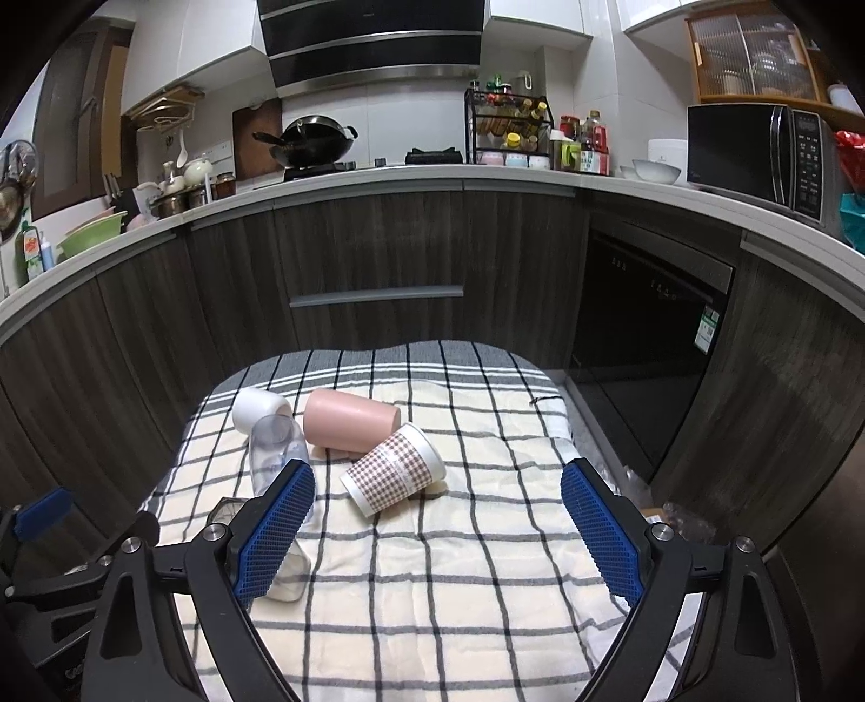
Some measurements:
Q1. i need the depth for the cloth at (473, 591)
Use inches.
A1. 9.8 inches

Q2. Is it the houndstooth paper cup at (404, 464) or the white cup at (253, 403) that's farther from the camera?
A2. the white cup

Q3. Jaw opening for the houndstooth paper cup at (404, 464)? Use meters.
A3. 0.058 meters

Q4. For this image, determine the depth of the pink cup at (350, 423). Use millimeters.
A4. 368 millimeters

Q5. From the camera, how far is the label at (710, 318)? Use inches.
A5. 18.1 inches

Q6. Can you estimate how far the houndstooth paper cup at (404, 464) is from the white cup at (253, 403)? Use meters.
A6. 0.221 meters

